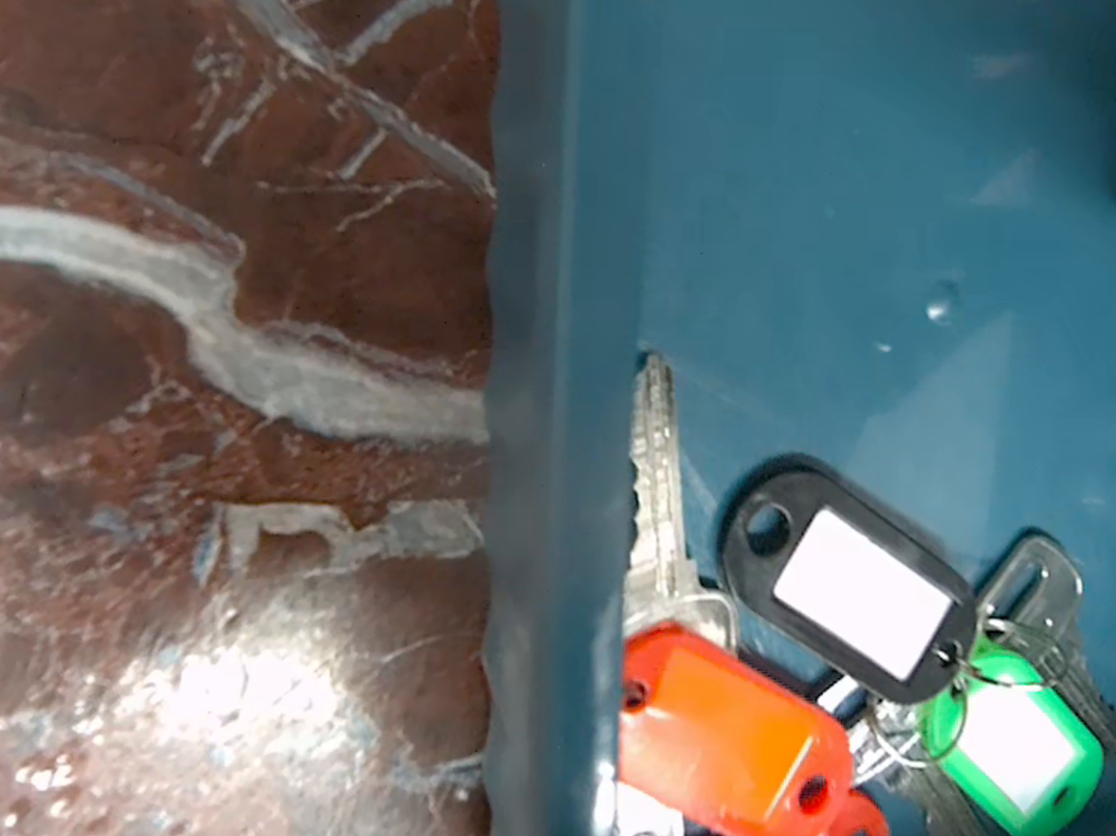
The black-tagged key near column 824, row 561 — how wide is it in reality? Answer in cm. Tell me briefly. Best guess: 2.2 cm.
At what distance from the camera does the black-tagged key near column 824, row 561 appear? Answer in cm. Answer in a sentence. The depth is 14.9 cm.
